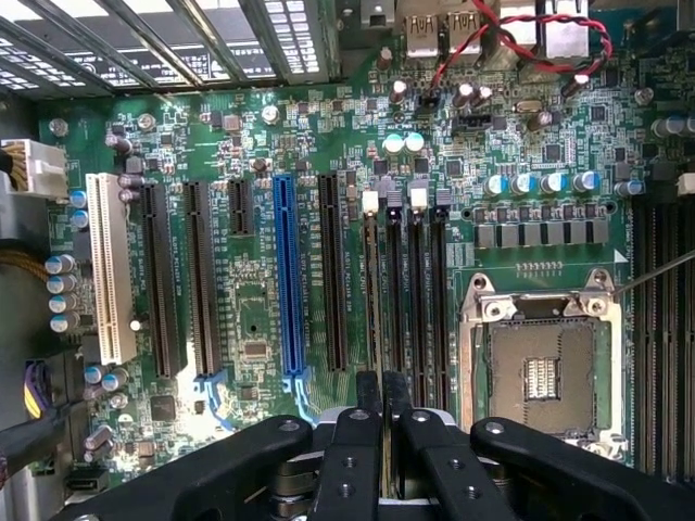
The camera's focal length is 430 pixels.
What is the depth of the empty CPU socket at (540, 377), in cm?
20.7
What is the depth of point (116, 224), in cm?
19.4
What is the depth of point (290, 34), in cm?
14.9
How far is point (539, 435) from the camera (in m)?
0.10
